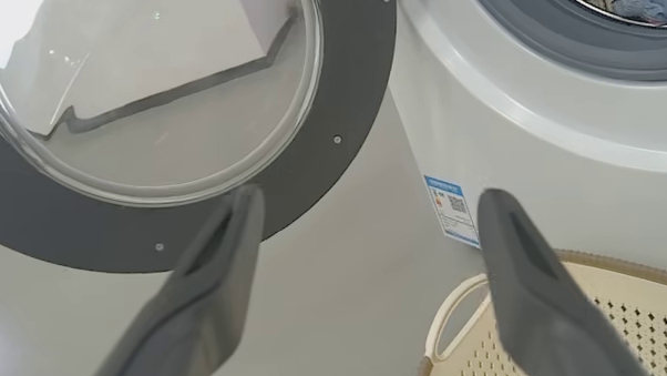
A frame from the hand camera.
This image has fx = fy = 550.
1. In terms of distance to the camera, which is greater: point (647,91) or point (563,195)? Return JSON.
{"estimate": "point (563,195)"}
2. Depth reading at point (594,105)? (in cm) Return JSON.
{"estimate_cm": 45.0}
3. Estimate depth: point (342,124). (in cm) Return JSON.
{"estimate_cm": 52.5}
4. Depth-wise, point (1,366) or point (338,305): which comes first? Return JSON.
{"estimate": "point (338,305)"}
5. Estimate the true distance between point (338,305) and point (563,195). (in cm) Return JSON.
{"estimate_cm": 35.4}
